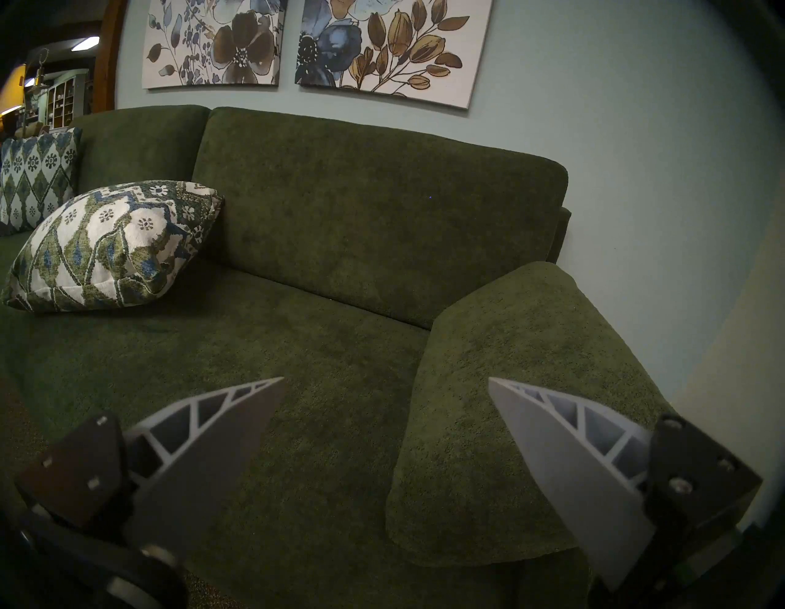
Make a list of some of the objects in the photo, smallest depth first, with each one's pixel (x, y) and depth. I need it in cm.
green sofa: [385, 274], 69.9 cm
floral canvas painting: [429, 50], 81.1 cm
floral canvas painting: [187, 42], 96.8 cm

